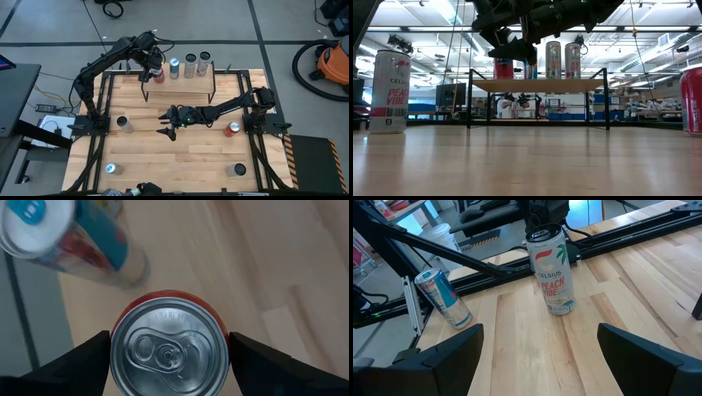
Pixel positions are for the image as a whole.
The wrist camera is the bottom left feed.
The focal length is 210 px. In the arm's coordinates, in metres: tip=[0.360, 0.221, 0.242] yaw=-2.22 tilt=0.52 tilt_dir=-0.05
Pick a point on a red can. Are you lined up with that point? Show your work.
Red can: pixel (170, 357)
Going straight down, the gripper lands at: (175, 343)
Gap right in the image ≈ 0.000 m
Gap up in the image ≈ -0.005 m
Image right, in the arm's axes = (cos(yaw), sin(yaw)) = (cos(-2.22), sin(-2.22)) = (-0.605, -0.797)
Image up, in the arm's axes = (-sin(yaw), cos(yaw)) = (0.797, -0.605)
Move = gap right × image right + gap up × image up = 0.000 × (-0.605, -0.797) + (-0.005) × (0.797, -0.605) = (-0.004, 0.003) m
Target = tip + move = (0.360, 0.221) + (-0.004, 0.003) = (0.356, 0.224) m
Distance to move = √((-0.004)² + 0.003²) = 0.005 m
Lined up (within 0.02 m)? 0.005 < 0.02, so yes
